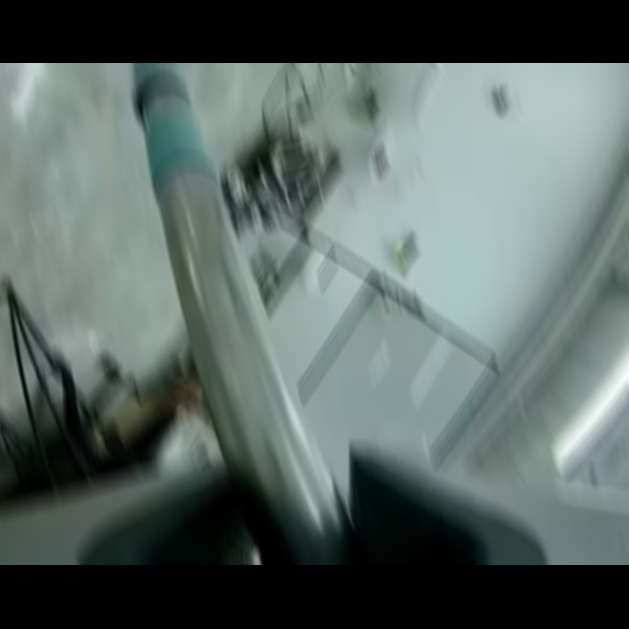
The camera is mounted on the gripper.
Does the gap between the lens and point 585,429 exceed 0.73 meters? yes
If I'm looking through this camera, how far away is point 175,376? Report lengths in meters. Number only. 2.13
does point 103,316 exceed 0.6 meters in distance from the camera yes
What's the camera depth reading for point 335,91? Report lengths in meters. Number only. 1.78
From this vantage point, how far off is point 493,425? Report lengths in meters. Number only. 2.64
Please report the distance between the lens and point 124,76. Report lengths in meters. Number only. 0.58
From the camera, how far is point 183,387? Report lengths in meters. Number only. 2.11
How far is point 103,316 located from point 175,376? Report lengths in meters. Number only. 1.15
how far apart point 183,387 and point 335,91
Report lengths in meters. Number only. 2.21
